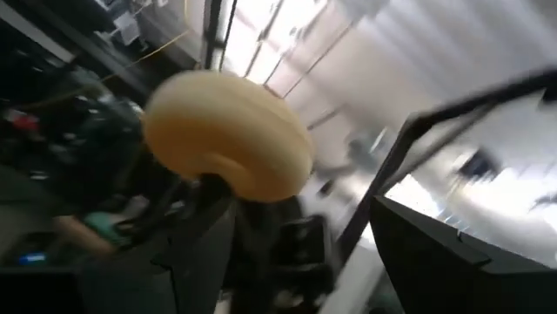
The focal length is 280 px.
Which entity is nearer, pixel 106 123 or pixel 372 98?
pixel 372 98

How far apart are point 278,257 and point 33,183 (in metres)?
5.315

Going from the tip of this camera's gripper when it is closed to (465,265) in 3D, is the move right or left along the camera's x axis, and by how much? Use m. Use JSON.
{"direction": "right", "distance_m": 0.030}

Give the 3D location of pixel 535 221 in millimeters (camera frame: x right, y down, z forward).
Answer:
(2193, 534, 2393)

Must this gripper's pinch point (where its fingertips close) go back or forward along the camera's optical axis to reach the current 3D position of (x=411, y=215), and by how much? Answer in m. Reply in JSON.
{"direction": "back", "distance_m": 0.023}

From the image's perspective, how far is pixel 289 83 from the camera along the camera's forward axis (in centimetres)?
307.4

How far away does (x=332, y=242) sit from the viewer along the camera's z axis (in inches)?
9.10

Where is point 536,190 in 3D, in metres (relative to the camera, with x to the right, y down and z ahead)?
(1.953, 0.235, 2.123)

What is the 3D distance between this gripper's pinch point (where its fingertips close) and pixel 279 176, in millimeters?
18

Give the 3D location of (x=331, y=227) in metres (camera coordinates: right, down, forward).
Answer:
(0.043, 0.057, 0.239)

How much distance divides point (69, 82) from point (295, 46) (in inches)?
156.74

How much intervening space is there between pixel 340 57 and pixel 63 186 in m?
4.428

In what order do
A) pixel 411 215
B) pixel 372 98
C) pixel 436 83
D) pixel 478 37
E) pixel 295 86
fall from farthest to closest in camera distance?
pixel 295 86, pixel 372 98, pixel 436 83, pixel 478 37, pixel 411 215

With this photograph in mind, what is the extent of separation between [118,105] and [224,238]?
17.517 ft

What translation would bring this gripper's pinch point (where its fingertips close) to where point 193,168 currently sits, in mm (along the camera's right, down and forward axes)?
(-51, -15, 22)

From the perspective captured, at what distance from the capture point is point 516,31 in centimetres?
137.2

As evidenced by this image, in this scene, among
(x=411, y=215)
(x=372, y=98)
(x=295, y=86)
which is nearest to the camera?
(x=411, y=215)

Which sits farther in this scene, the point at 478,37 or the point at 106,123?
the point at 106,123

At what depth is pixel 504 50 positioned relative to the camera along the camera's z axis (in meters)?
1.476

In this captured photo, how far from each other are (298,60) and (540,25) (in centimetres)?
173.8

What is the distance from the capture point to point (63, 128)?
4327 millimetres

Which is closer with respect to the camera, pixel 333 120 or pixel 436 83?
pixel 436 83

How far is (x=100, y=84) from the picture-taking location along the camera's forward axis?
15.001 feet

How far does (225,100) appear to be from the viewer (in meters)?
0.106

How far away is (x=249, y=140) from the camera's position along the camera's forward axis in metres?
0.107

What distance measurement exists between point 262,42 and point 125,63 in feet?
10.340

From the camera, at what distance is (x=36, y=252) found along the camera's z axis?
2.155m
